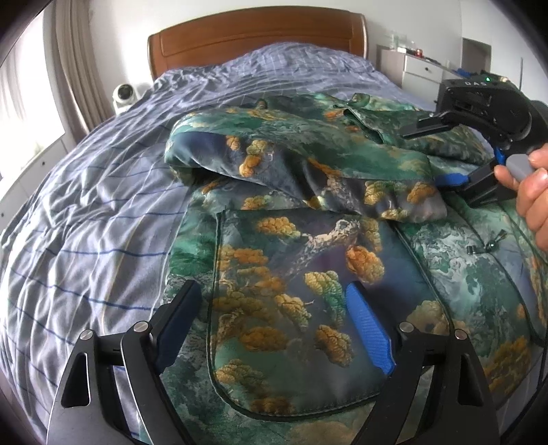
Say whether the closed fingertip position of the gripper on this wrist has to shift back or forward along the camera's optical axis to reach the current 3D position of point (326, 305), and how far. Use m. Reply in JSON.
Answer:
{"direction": "back", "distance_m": 0.022}

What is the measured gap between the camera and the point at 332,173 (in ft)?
0.480

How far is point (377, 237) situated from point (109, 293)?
0.225 m

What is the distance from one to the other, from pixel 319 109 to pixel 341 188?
28.5cm

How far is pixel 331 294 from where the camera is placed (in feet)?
0.370

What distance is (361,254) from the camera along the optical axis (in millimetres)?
133

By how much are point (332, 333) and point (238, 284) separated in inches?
2.32

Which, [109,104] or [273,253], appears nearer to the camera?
[273,253]

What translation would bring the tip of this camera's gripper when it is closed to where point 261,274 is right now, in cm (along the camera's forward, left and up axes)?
(-0.8, 0.6, 0.6)

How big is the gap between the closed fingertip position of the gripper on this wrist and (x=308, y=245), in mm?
34

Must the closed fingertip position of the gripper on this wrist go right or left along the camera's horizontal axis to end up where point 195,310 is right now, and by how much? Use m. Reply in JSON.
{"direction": "left", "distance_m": 0.039}

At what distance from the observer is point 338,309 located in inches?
4.19

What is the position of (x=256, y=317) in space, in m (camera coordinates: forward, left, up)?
(0.103, 0.008, -0.049)

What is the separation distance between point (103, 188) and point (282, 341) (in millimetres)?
314

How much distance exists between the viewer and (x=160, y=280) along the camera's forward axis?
14.0 centimetres

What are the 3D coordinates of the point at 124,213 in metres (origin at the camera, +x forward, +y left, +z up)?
(0.200, 0.168, 0.014)

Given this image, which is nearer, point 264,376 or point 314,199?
point 264,376

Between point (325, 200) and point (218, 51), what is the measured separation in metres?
1.636

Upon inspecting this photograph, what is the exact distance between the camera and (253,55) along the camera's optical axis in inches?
39.15

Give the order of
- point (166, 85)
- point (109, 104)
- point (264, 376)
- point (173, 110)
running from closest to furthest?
point (264, 376) → point (173, 110) → point (166, 85) → point (109, 104)

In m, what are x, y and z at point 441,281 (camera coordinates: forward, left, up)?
(0.110, -0.122, -0.040)

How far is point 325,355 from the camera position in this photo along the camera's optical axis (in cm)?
8.9

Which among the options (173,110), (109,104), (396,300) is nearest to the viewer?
(396,300)

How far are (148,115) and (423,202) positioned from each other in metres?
0.649

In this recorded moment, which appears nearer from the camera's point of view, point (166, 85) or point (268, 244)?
point (268, 244)

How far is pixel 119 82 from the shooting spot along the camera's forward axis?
1.154 m

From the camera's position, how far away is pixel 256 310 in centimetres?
10.6
